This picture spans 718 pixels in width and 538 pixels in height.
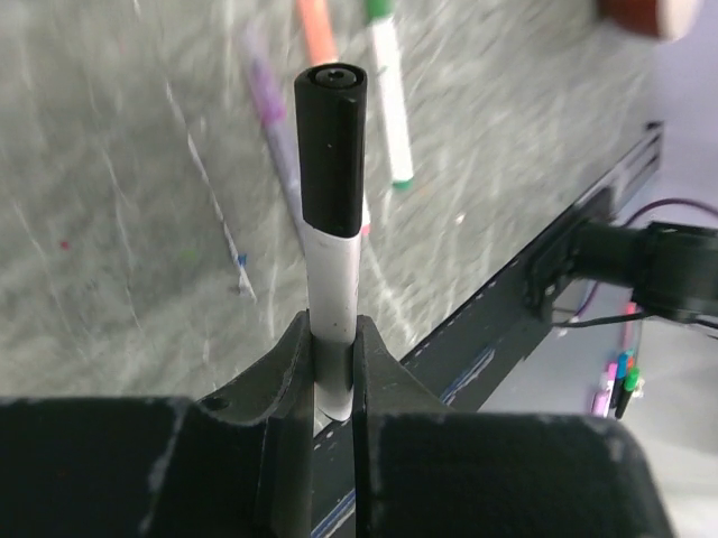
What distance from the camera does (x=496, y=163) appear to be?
34.7cm

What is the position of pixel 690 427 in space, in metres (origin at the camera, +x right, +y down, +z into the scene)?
(0.707, 0.331, 0.922)

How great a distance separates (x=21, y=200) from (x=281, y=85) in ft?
0.38

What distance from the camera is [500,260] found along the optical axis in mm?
388

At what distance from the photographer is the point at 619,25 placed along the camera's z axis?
400 millimetres

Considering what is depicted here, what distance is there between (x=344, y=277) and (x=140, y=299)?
0.388 ft

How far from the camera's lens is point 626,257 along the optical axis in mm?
423

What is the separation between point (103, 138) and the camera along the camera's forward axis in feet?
0.53

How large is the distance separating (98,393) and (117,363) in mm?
14

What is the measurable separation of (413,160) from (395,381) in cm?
21.3

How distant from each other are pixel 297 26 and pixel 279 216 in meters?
0.09

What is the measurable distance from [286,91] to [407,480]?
0.21m

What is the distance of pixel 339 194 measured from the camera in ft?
0.28

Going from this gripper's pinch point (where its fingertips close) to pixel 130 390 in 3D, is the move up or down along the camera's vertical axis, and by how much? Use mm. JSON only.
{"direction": "down", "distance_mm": 34}

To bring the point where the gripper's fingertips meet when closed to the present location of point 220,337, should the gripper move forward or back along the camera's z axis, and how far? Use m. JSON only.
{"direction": "forward", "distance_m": 0.063}

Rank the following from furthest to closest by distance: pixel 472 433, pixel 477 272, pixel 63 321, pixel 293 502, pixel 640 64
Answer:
pixel 640 64 → pixel 477 272 → pixel 63 321 → pixel 293 502 → pixel 472 433

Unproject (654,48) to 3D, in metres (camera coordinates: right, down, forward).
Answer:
(0.368, -0.277, 0.538)

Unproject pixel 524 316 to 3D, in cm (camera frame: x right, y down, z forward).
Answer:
(16.7, 4.5, 43.9)

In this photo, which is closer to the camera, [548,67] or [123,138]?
[123,138]

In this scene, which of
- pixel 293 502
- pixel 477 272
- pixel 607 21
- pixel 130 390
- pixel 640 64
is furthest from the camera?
pixel 640 64

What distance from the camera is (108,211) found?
167 mm

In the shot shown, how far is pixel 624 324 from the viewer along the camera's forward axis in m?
0.71

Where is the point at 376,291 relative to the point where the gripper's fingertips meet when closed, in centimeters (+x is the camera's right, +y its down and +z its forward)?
(1.8, -0.5, 13.4)

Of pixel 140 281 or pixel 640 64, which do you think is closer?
pixel 140 281

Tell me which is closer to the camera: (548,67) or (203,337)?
(203,337)

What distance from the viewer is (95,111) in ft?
0.51

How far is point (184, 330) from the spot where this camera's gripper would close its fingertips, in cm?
8.8
